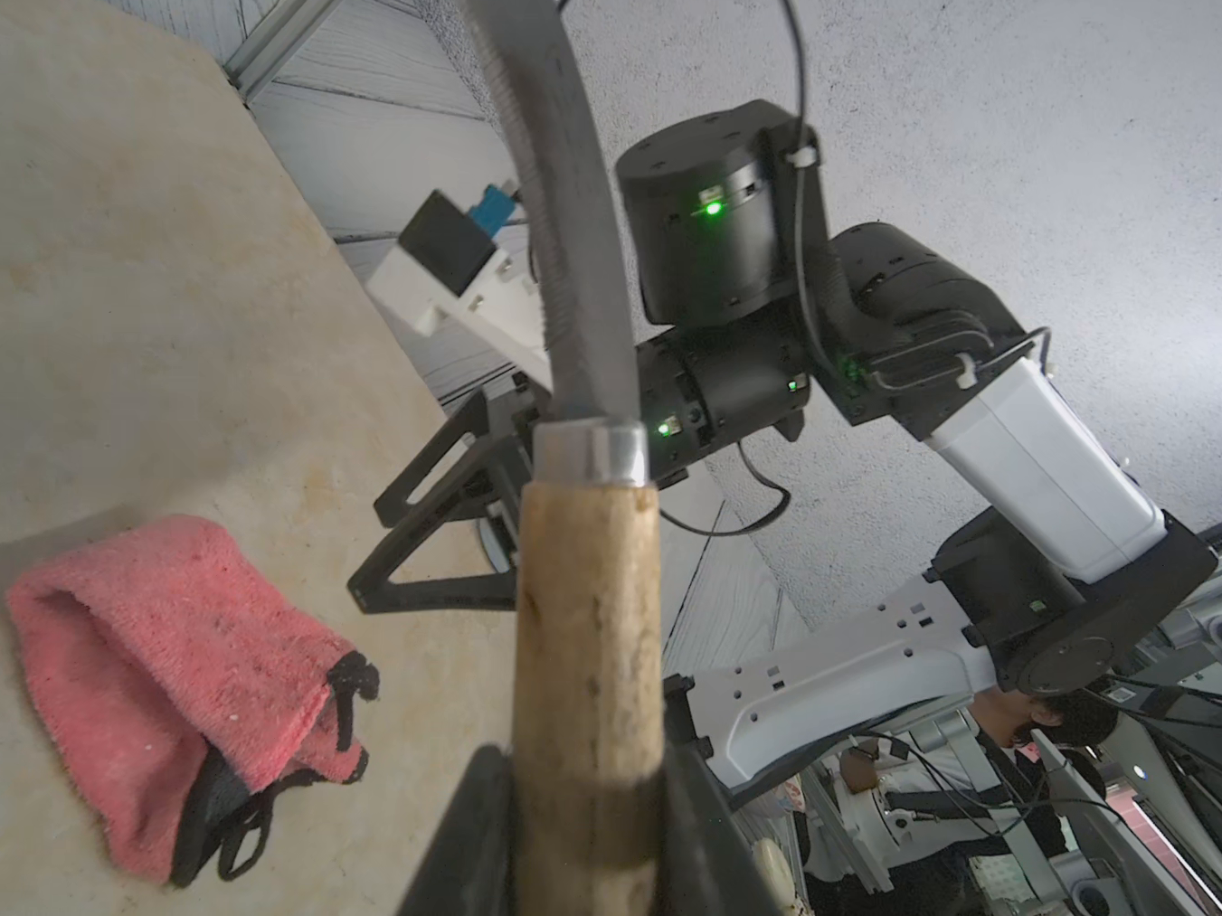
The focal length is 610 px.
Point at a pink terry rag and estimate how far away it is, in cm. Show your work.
Location: (180, 672)
Opposite edges: (125, 533), (270, 814)
Size in pixels = √((270 − 125)² + (814 − 533)²) = 316 px
True size ≈ 14.3 cm
Depth = focal length × true size ÷ size in pixels = 610 × 14.3 ÷ 316 = 27.6 cm
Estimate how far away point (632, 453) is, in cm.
7.6
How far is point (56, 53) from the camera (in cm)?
44.7
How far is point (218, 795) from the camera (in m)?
0.263
